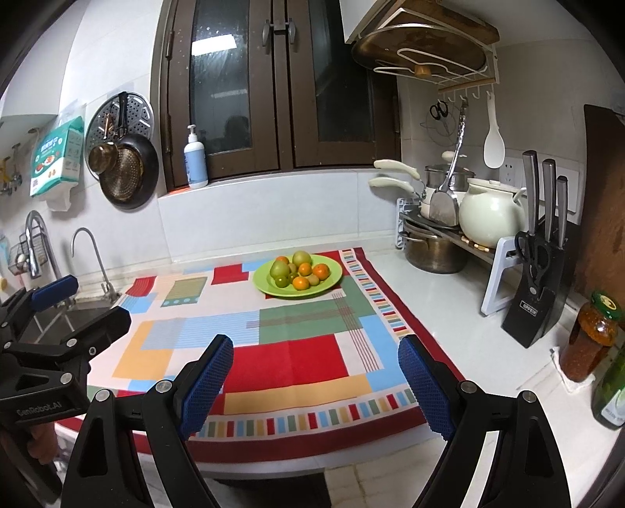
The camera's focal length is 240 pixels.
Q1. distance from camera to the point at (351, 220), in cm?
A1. 71.5 centimeters

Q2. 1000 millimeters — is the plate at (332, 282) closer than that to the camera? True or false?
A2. true

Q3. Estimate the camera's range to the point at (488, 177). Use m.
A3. 0.513 meters

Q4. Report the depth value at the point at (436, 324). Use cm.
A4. 40.9 centimeters

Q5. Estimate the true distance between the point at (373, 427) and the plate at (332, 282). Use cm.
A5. 34.5 centimeters

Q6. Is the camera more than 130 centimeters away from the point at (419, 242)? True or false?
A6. false

